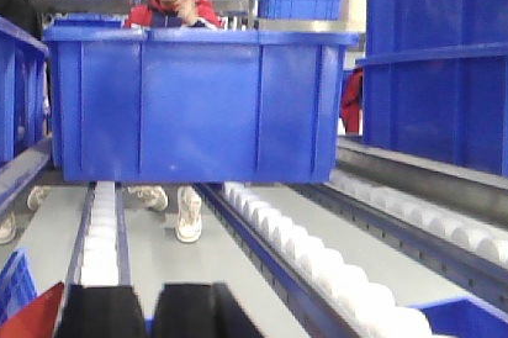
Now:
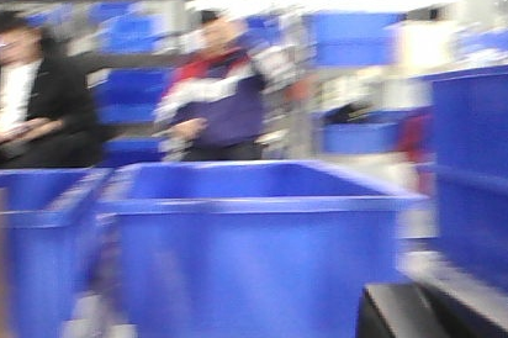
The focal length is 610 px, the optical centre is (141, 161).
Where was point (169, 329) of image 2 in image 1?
[101, 165]
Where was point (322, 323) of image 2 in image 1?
[261, 162]
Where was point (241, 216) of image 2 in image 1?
[181, 47]
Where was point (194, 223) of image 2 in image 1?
[133, 54]
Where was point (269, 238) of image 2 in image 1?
[209, 72]
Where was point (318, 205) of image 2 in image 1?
[261, 37]
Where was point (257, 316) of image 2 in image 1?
[194, 154]
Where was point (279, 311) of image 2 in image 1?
[216, 149]
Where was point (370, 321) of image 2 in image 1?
on the gripper
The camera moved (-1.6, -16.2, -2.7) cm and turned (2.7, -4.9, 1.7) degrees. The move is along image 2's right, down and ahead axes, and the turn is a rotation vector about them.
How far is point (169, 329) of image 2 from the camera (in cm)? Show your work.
Same point in image 1: (101, 165)
Lens distortion: small
Corrected for the turn = (101, 165) rotated by (-2.7, 4.9, -1.7) degrees = (154, 194)
Parallax in y = 194 - 329 = -135 px
Pixels from centre = 194 - 161 = 33 px
Depth = (focal length * move down - pixels from centre * move ahead) / parallax = (610 * (-16.2) - 33 * (-2.7)) / (-135) = (-9882 - (-89.1)) / (-135) = -9792.9 / (-135) = 72.5 cm
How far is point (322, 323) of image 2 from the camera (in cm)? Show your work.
Same point in image 1: (261, 162)
Lens distortion: small
Corrected for the turn = (261, 162) rotated by (-2.7, 4.9, -1.7) degrees = (317, 187)
Parallax in y = 187 - 323 = -136 px
Pixels from centre = 187 - 161 = 26 px
Depth = (focal length * move down - pixels from centre * move ahead) / parallax = (610 * (-16.2) - 26 * (-2.7)) / (-136) = (-9882 - (-70.2)) / (-136) = -9811.8 / (-136) = 72.1 cm
